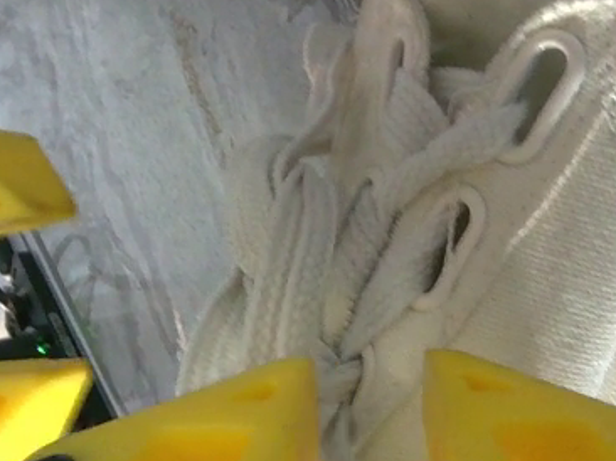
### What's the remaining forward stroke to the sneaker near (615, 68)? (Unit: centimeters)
2.9 cm

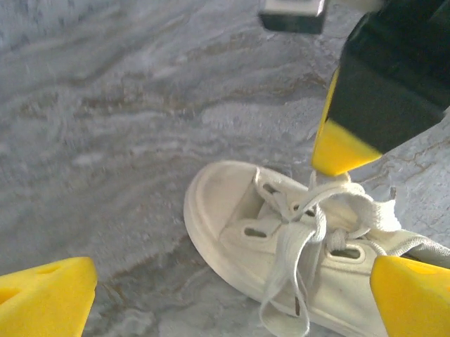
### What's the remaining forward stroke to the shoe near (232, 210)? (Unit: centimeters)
11.3 cm

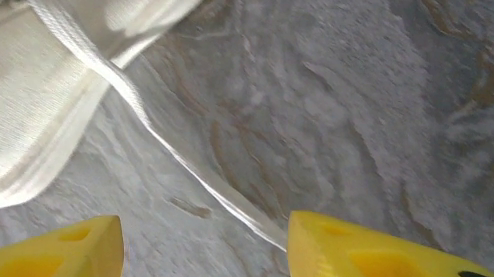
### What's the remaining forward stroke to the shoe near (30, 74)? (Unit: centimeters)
8.7 cm

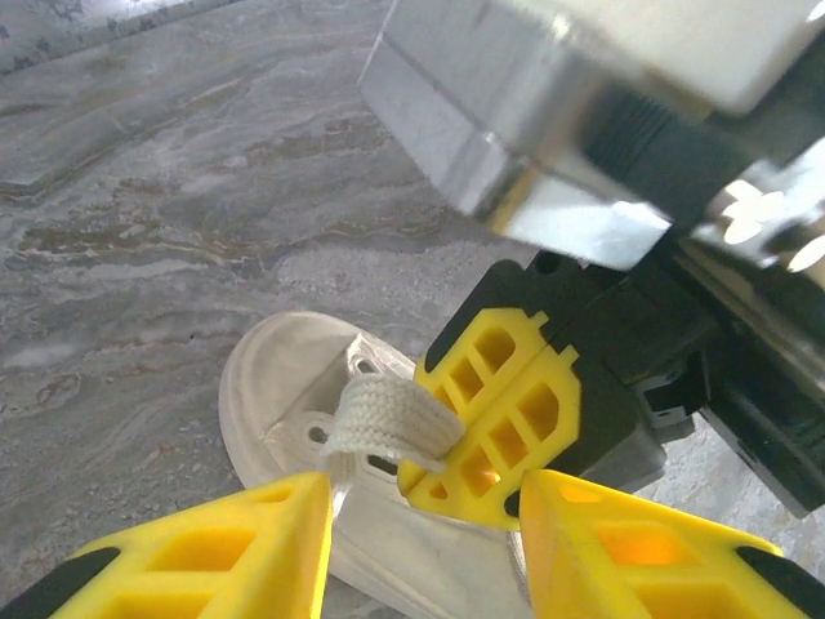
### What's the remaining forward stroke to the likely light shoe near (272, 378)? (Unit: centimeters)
12.8 cm

